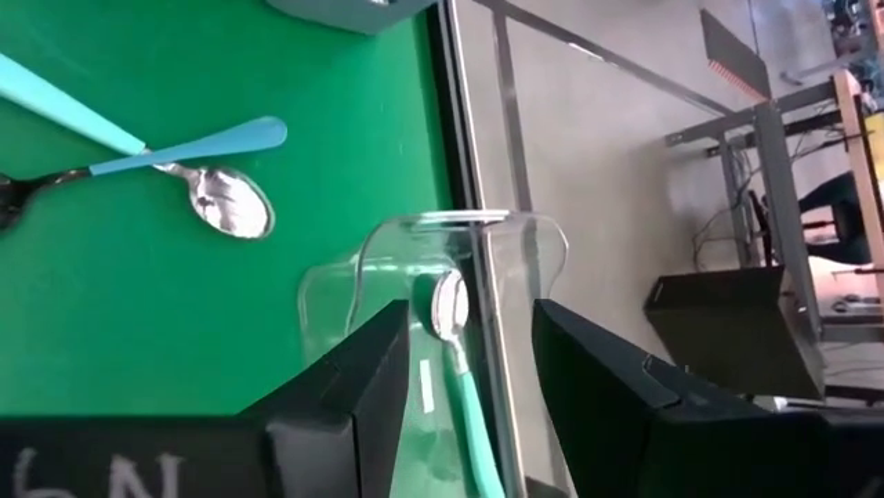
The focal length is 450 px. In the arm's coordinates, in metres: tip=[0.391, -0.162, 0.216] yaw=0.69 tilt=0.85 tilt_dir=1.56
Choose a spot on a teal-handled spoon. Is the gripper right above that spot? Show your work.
Teal-handled spoon: pixel (445, 307)
Spot straight below the gripper: (250, 345)
Error right in the picture ≈ 0.142 m
Error up in the picture ≈ 0.032 m
Picture right, in the arm's axes = (cos(yaw), sin(yaw)) = (cos(0.69), sin(0.69)) = (0.771, 0.637)
Picture up, in the arm's axes = (-sin(yaw), cos(yaw)) = (-0.637, 0.771)
Move = error right × picture right + error up × picture up = 0.142 × (0.771, 0.637) + 0.032 × (-0.637, 0.771) = (0.089, 0.115) m
Target = tip + move = (0.391, -0.162) + (0.089, 0.115) = (0.480, -0.047) m
Length of the move = √(0.089² + 0.115²) = 0.145 m
Lined up (within 0.02 m)? 0.145 ≥ 0.02, so no
